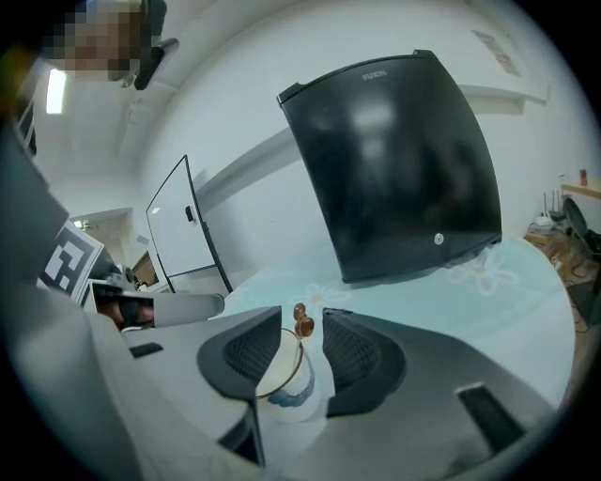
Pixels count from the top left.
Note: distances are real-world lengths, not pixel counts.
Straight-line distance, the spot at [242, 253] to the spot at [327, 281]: 100.8 centimeters.
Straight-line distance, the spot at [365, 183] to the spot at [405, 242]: 13.5 centimeters.
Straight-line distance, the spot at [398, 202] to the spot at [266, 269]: 65.3 centimeters.
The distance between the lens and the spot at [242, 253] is 120.6 centimeters.
